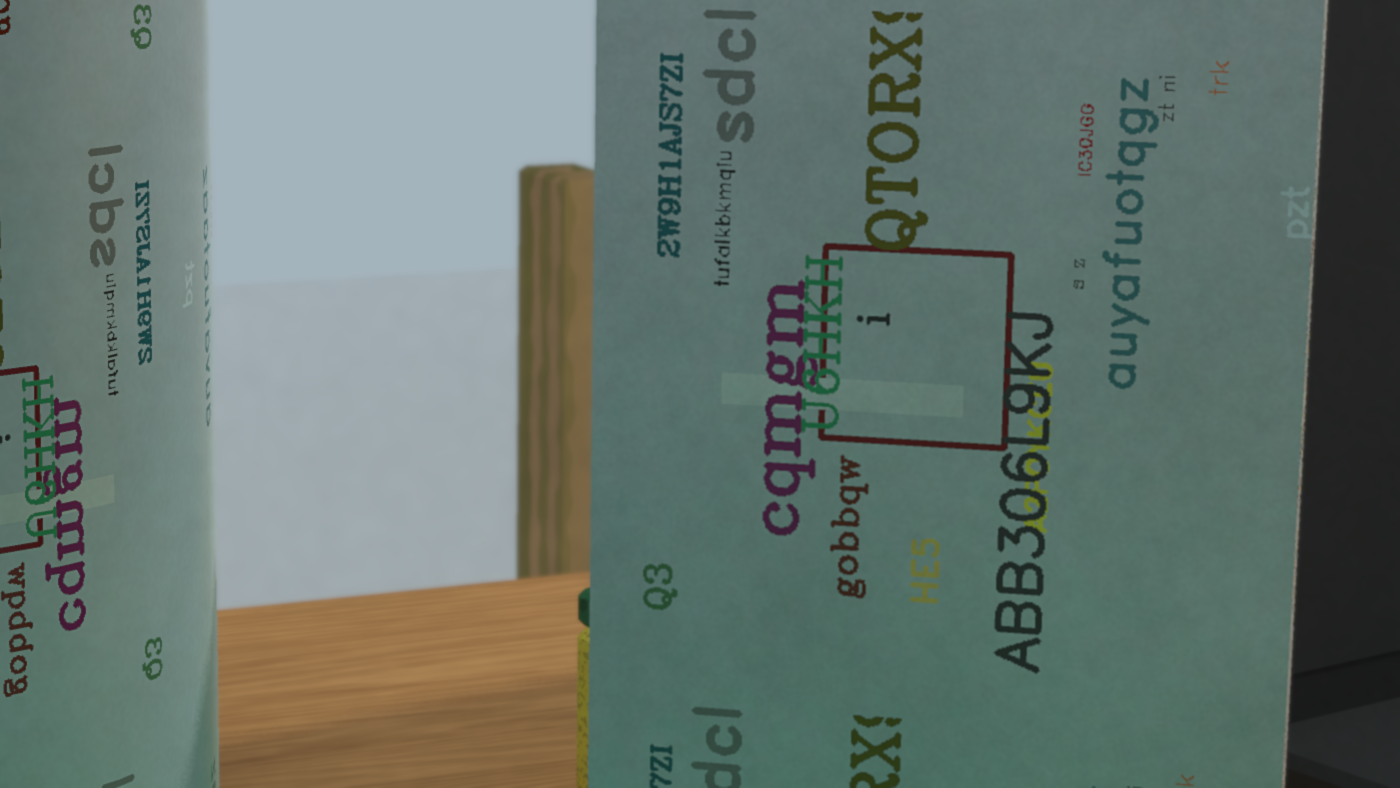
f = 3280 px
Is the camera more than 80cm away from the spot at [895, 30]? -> no
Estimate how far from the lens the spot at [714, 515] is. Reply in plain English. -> It's roughly 45.5cm from the lens.
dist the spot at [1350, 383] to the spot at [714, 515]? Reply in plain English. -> Roughly 17.0cm.
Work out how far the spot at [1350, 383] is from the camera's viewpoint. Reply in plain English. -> Estimated at 58.0cm.
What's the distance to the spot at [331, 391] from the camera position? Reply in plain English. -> That's 426.0cm.
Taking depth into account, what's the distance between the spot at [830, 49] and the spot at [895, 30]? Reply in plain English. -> About 0.9cm apart.
